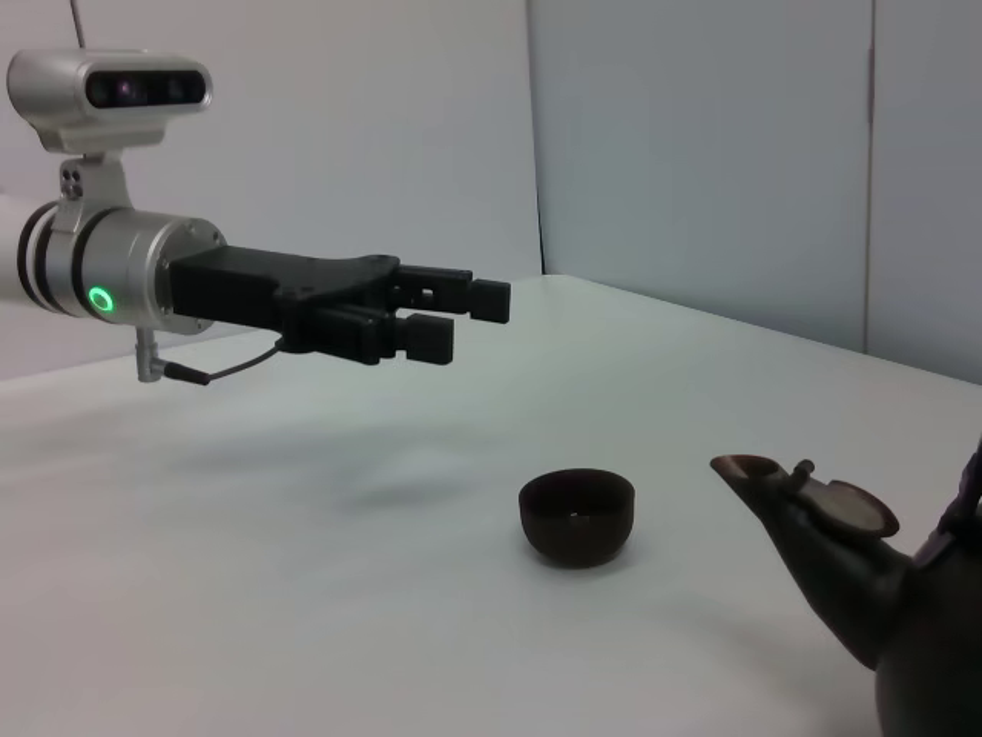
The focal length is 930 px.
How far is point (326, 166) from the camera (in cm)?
82.2
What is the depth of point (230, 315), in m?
0.424
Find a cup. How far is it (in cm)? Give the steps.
Position in the image: (577, 516)
Edge pixels: (520, 518), (634, 518)
Apparent span = 634 - 520 = 114 px
True span ≈ 4.9 cm
Distance from the camera = focal length · true span / apparent span = 930 · 4.9 / 114 = 40.0 cm
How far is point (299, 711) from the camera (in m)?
0.323
